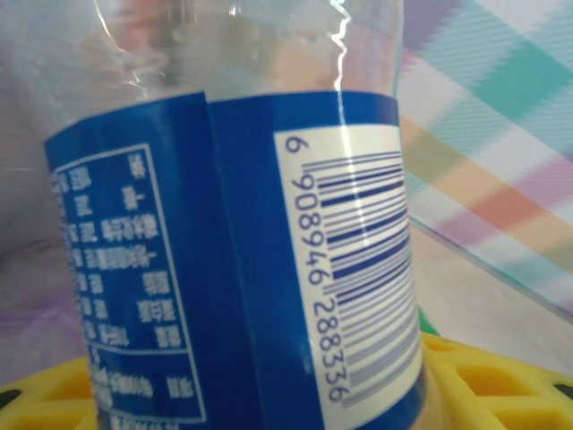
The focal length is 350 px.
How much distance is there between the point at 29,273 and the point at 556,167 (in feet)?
2.436

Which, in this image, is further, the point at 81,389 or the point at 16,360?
the point at 16,360

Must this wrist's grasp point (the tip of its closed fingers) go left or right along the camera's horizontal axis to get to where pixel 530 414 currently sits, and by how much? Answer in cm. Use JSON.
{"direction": "right", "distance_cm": 4.0}

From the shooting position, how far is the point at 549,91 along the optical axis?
17.85 inches

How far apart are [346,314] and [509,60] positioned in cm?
52.0

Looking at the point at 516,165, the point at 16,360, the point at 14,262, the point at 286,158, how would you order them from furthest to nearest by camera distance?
the point at 516,165, the point at 14,262, the point at 16,360, the point at 286,158

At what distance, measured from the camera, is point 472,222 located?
0.681 meters

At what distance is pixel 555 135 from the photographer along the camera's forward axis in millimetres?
495

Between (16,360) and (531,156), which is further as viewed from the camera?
(531,156)

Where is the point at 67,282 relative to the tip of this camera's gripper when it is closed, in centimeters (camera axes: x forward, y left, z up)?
(33.1, 26.1, -4.6)

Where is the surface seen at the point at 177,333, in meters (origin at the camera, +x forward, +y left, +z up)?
(0.058, 0.017, -0.019)

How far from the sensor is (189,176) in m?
0.057

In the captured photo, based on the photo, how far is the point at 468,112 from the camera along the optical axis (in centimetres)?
51.3

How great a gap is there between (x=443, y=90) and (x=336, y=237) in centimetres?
52.9

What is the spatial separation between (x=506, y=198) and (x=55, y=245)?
0.700m

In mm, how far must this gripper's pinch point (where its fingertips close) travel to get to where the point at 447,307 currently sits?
632

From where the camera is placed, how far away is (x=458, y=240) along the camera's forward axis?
73.3 cm

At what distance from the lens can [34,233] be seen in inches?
17.19

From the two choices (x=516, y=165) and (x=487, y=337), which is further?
(x=487, y=337)

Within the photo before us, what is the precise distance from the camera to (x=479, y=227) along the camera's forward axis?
68.5 centimetres

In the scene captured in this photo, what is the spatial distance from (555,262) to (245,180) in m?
0.838

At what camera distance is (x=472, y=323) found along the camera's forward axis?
2.098 ft

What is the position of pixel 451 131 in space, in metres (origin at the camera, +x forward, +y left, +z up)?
(0.547, -0.267, 0.133)

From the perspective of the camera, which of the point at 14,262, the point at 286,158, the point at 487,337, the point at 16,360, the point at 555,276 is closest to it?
the point at 286,158

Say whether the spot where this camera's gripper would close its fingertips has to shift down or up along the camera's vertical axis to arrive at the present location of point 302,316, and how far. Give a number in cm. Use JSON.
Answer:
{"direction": "up", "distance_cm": 1.9}

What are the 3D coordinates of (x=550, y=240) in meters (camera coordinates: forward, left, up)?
(0.647, -0.500, -0.045)

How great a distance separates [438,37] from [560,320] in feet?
2.150
